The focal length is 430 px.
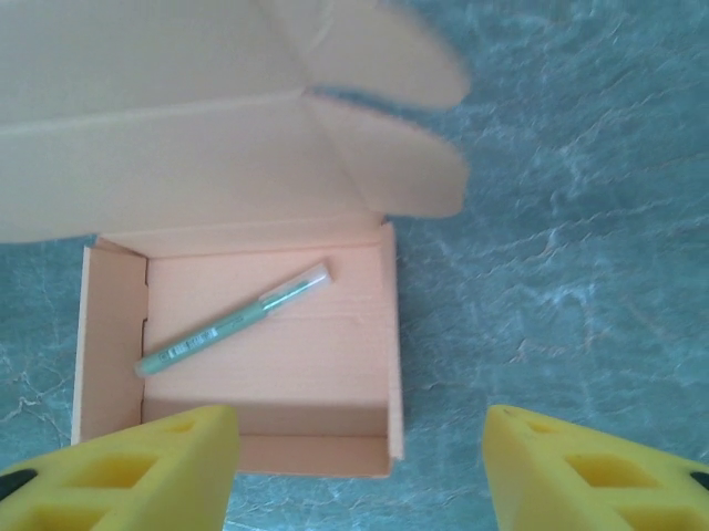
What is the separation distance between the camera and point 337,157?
0.419ft

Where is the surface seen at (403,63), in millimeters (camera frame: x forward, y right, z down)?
(246, 26, -113)

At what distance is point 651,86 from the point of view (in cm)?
22.0

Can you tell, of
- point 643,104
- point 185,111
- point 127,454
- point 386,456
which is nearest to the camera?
point 127,454

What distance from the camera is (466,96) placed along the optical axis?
0.24 meters

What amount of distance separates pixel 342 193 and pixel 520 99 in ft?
0.43

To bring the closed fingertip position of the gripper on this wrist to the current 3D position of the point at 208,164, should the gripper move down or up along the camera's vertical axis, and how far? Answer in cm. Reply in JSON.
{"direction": "up", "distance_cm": 6.5}

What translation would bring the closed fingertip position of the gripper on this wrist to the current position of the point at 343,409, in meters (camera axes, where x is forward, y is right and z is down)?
(0.129, -0.008, 0.041)

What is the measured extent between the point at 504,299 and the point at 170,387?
0.19 metres

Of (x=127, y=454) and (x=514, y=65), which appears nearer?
(x=127, y=454)

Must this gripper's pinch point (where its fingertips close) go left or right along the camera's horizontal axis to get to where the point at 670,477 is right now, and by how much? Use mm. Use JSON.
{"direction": "right", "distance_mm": 45}

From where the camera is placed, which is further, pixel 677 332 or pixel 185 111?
pixel 677 332

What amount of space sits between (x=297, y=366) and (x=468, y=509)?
10.9 cm

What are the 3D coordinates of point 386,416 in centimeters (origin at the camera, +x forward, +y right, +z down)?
(21.8, 1.4, 7.8)

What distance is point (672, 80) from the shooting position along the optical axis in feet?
0.72

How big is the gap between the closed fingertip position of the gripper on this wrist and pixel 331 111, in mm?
72

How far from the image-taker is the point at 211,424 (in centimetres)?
8.0

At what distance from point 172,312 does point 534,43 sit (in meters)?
0.25

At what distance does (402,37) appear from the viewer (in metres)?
0.25

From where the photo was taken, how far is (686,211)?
0.21 m

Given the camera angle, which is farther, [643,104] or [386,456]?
[643,104]

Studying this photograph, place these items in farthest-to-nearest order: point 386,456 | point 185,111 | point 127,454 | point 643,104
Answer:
point 643,104 → point 386,456 → point 185,111 → point 127,454

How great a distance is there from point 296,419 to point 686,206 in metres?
0.22

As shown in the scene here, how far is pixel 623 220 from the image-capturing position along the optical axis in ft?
0.70

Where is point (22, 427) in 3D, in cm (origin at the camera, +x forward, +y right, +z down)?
(25.6, -20.1, 9.9)

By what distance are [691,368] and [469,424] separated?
0.10 meters

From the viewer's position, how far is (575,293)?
21.2 centimetres
